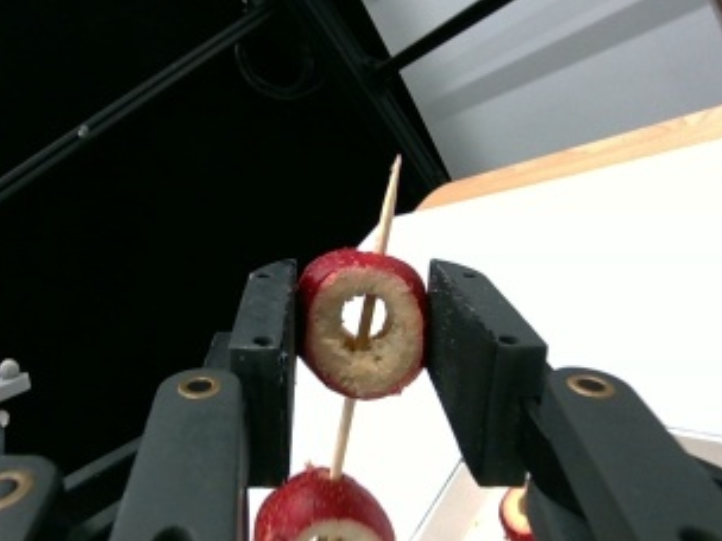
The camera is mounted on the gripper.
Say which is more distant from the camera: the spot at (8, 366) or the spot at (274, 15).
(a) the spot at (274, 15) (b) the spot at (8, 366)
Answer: (a) the spot at (274, 15)
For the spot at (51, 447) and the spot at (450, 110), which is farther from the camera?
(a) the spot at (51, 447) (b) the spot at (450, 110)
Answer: (b) the spot at (450, 110)
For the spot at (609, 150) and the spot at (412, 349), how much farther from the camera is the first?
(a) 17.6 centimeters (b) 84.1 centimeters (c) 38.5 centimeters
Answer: (c) 38.5 centimeters
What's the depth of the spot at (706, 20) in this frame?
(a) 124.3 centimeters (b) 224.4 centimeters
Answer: (a) 124.3 centimeters
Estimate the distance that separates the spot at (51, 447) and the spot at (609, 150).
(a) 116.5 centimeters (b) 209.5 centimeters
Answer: (a) 116.5 centimeters
